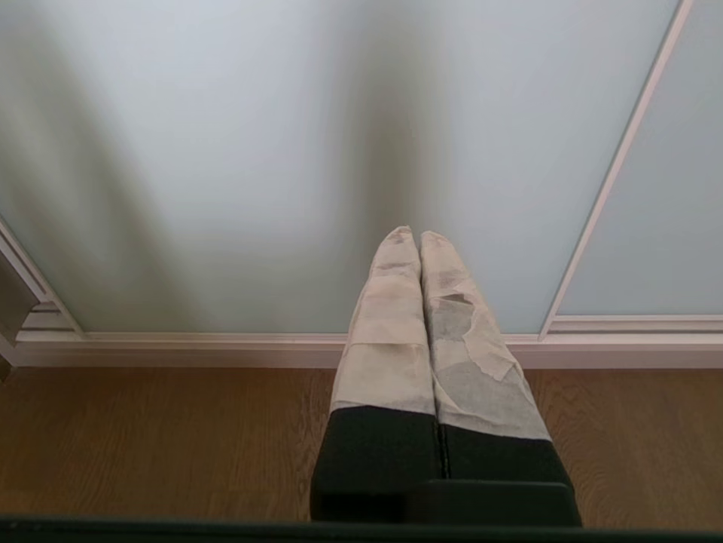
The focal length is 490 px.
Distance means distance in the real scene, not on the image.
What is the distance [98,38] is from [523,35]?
430mm

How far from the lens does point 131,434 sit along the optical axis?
2.683 feet

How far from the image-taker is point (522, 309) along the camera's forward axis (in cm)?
81.2

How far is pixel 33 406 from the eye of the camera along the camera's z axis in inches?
33.37

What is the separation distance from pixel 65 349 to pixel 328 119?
665mm

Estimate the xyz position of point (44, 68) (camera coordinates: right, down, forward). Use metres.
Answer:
(-0.337, -0.215, 0.514)

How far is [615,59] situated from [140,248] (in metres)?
0.65

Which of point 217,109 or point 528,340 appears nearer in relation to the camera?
point 217,109

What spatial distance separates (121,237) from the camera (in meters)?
0.69

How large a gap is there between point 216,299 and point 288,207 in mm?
236

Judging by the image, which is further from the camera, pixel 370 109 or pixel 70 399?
pixel 70 399

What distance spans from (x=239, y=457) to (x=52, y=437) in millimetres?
321

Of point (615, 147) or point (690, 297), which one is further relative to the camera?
point (690, 297)

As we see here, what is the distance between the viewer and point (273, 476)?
30.47 inches

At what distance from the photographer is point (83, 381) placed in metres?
0.88

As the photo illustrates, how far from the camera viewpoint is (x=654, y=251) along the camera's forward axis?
2.346 feet

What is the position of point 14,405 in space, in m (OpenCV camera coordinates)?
(-0.608, 0.235, 0.849)

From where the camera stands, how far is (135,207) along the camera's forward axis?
2.133 feet

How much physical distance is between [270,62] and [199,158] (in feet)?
0.51

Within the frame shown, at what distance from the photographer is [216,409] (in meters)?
0.85

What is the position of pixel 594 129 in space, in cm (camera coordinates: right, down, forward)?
(27.2, -16.6, 55.9)
